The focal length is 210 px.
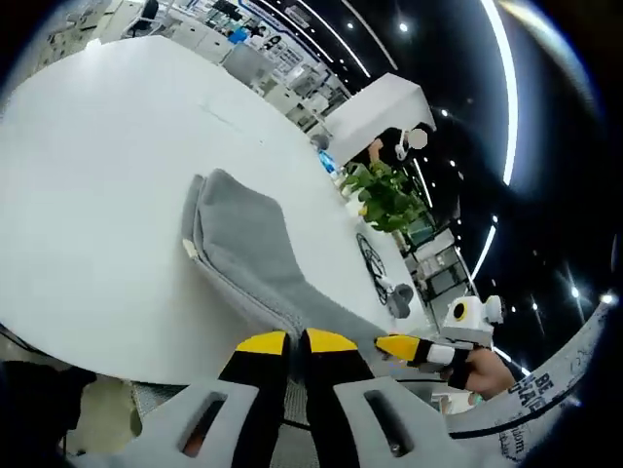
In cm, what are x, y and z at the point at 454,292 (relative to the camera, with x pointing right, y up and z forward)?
(382.1, -146.0, 413.9)

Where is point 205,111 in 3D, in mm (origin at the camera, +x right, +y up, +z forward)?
(-234, 291, 376)

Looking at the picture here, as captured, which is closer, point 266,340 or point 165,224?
point 266,340

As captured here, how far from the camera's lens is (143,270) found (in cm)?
15.7

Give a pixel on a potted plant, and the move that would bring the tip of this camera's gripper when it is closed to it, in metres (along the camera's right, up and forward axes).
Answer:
(384,195), offset (0.332, 0.221, 0.687)

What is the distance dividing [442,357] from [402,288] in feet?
2.21

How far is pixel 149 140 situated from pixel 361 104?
3.70 meters

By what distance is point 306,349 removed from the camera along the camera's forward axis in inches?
3.76

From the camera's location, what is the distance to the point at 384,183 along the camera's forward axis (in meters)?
0.80

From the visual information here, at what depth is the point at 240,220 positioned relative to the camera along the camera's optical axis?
0.28m

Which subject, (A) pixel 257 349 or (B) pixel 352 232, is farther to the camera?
(B) pixel 352 232

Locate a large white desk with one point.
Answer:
(107,195)

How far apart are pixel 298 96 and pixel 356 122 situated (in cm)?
106.4

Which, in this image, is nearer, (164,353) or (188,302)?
(164,353)

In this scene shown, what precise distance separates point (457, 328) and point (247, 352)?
27.6 centimetres

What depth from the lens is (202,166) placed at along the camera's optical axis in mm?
297

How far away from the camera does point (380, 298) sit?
0.67 meters

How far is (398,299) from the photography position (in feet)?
2.31

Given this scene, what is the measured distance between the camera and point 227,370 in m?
0.07
